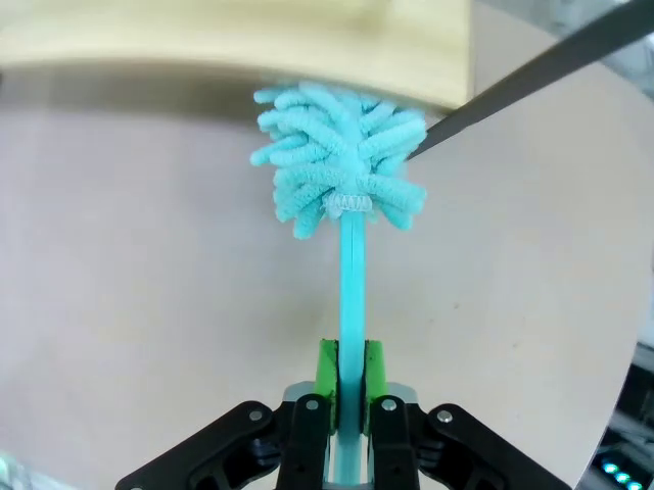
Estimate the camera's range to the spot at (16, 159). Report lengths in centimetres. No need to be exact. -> 26 centimetres
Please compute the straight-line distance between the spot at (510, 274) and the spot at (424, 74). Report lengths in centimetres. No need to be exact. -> 24 centimetres
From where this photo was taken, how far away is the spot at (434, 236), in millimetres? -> 303 millimetres
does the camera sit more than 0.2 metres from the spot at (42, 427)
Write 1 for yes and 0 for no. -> 1
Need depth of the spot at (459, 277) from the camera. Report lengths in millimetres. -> 309 millimetres
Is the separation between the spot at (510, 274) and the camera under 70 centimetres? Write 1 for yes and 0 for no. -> 1
